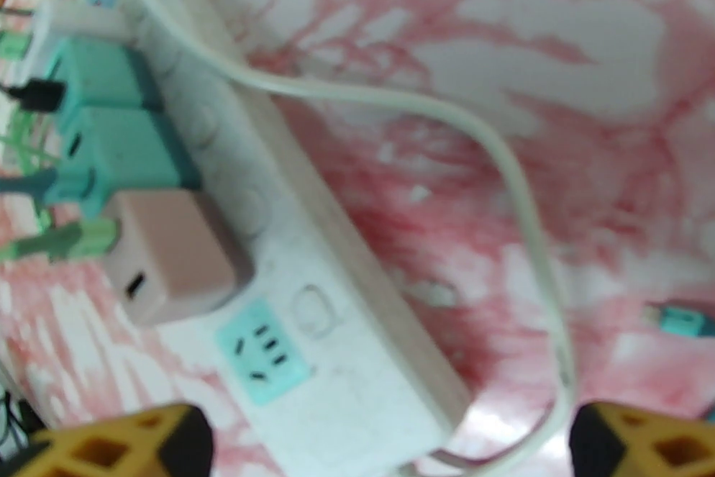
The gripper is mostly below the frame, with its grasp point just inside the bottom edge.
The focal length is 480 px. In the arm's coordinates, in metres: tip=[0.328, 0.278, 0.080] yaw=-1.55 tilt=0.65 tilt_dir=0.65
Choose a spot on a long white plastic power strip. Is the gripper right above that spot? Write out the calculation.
Long white plastic power strip: at (377, 399)
Going straight down, the gripper lands at: (490, 349)
Gap right in the picture: about -0.030 m
Gap up in the picture: about -0.012 m
Picture right, in the arm's axes = (cos(yaw), sin(yaw)) = (cos(-1.55), sin(-1.55)) = (0.021, -1.000)
Picture up, in the arm's axes = (-sin(yaw), cos(yaw)) = (1.000, 0.021)
Move = gap right * picture right + gap up * picture up = -0.030 * (0.021, -1.000) + (-0.012) * (1.000, 0.021) = (-0.013, 0.030) m
New position = tip + move = (0.328, 0.278) + (-0.013, 0.030) = (0.315, 0.308) m
Distance to move = sqrt((-0.013)^2 + 0.030^2) = 0.033 m
Lined up (within 0.02 m)? 0.033 >= 0.02, so no
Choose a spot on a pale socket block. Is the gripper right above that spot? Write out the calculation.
Pale socket block: at (175, 264)
Going straight down, the gripper lands at: (490, 349)
Gap right in the picture: about -0.077 m
Gap up in the picture: about 0.034 m
Picture right, in the arm's axes = (cos(yaw), sin(yaw)) = (cos(-1.55), sin(-1.55)) = (0.021, -1.000)
Picture up, in the arm's axes = (-sin(yaw), cos(yaw)) = (1.000, 0.021)
Move = gap right * picture right + gap up * picture up = -0.077 * (0.021, -1.000) + 0.034 * (1.000, 0.021) = (0.032, 0.078) m
New position = tip + move = (0.328, 0.278) + (0.032, 0.078) = (0.360, 0.356) m
Distance to move = sqrt(0.032^2 + 0.078^2) = 0.084 m
Lined up (within 0.02 m)? 0.084 >= 0.02, so no
